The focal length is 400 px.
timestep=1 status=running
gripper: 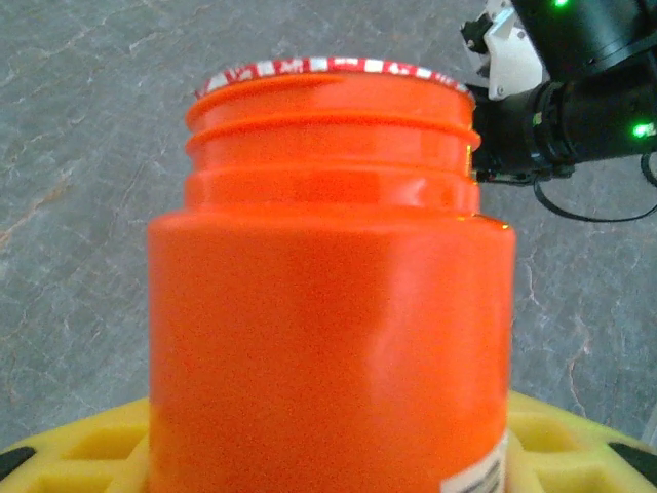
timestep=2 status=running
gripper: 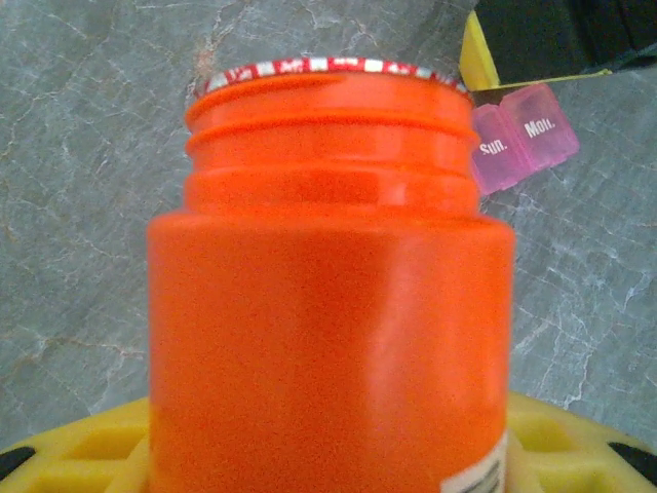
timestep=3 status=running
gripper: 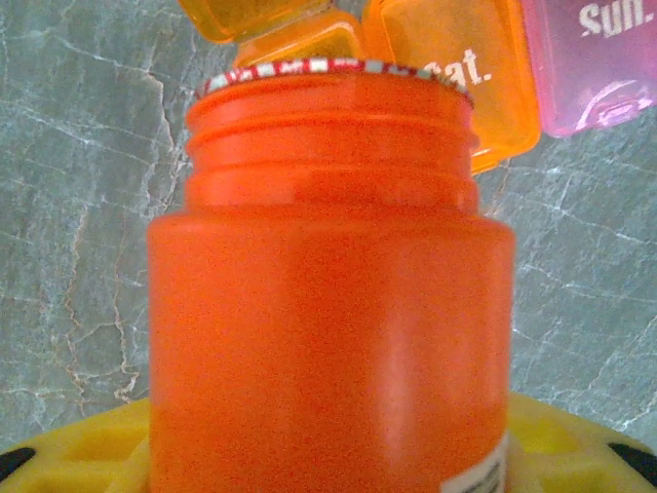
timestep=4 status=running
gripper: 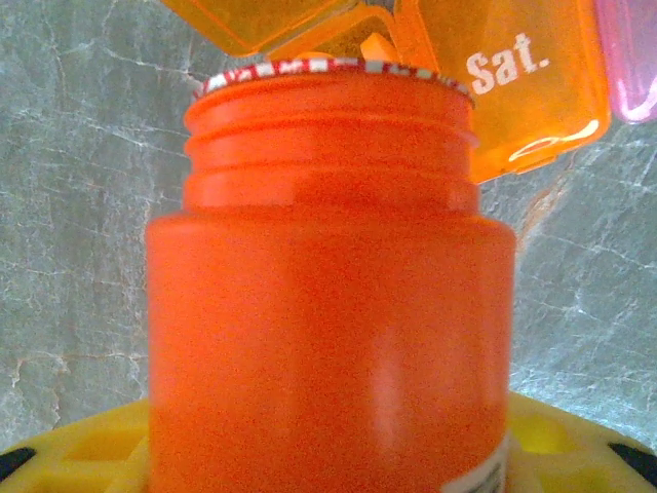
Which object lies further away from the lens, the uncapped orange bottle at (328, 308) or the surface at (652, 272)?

The surface at (652, 272).

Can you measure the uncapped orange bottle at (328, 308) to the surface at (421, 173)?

2.2 centimetres.

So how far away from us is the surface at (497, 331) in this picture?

5.7 centimetres.

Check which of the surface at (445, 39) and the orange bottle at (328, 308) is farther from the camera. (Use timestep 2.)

The surface at (445, 39).

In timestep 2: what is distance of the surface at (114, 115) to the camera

19.9 centimetres.

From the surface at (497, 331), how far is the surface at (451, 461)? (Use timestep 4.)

1.8 centimetres.

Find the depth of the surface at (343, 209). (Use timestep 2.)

4.9 centimetres.

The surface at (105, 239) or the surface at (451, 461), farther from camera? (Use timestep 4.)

The surface at (105, 239).

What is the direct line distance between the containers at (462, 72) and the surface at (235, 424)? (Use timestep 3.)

7.4 centimetres.

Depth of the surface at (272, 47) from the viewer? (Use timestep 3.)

8.0 centimetres.

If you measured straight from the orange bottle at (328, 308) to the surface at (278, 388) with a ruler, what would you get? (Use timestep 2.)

1.2 centimetres.

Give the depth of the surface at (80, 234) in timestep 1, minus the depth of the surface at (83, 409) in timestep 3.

14.0 centimetres.

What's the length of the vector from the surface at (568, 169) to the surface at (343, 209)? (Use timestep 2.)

21.4 centimetres.

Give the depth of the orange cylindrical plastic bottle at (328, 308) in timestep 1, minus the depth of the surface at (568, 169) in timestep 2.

-16.8 centimetres.

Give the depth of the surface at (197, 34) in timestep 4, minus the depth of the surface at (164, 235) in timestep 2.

4.1 centimetres.

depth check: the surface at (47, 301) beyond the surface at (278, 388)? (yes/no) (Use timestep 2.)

Yes.

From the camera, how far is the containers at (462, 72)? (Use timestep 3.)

7.9 centimetres.

